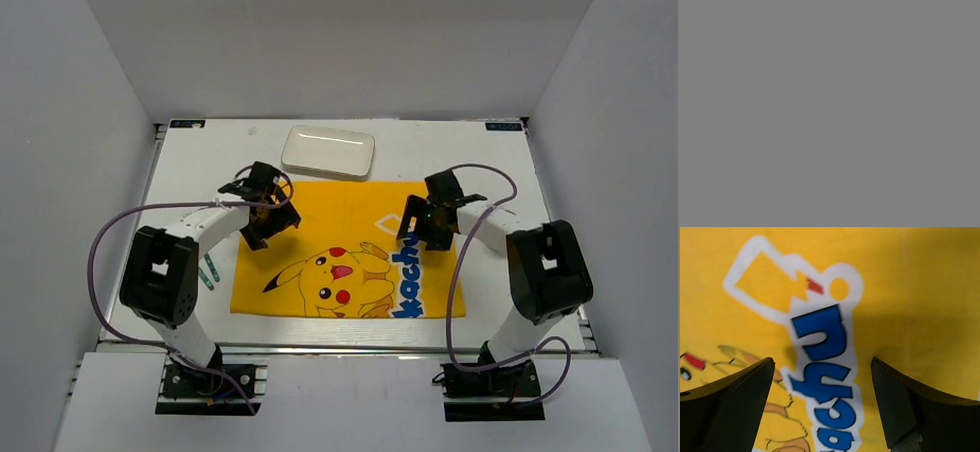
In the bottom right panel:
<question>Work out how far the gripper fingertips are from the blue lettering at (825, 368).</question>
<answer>1.7 cm</answer>
